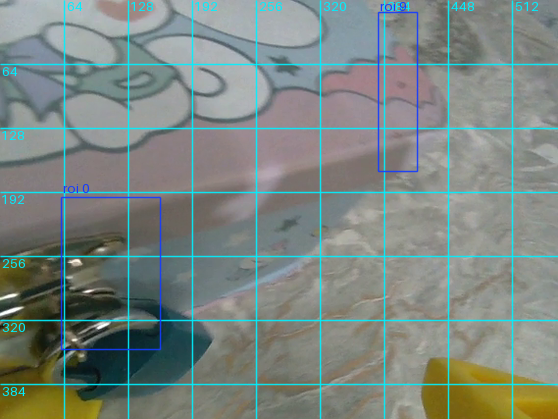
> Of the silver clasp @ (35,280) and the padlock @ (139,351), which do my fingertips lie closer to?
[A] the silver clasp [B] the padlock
[B] the padlock
